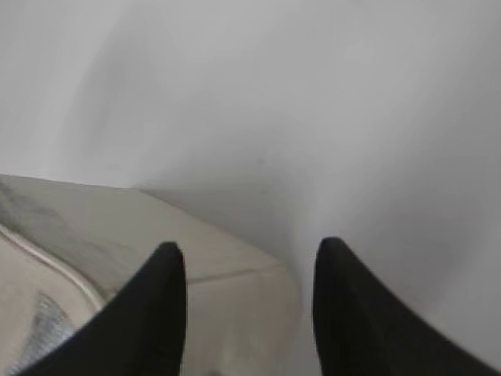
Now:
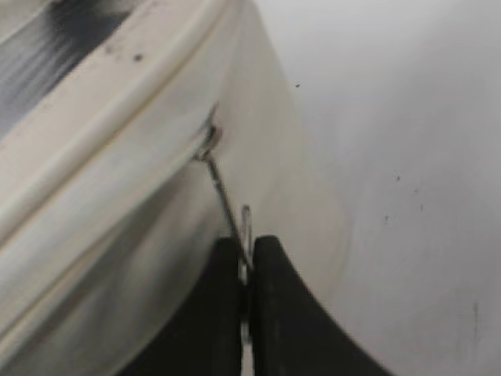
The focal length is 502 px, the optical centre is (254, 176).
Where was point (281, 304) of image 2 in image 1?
on the gripper
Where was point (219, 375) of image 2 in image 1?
on the gripper
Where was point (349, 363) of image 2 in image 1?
on the gripper
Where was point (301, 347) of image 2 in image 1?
on the gripper
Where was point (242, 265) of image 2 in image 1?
on the gripper
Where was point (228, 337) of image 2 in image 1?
on the gripper
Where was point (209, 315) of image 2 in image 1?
on the gripper
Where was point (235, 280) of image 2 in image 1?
on the gripper
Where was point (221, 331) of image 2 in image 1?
on the gripper
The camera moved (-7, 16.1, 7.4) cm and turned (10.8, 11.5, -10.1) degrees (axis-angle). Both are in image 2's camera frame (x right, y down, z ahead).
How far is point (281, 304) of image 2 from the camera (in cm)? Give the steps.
Match in image 1: it moves with the camera, so can't triangulate
Estimated depth ≈ 8.8 cm
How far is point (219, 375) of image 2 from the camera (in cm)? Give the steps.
Match in image 1: it moves with the camera, so can't triangulate
Estimated depth ≈ 6.9 cm
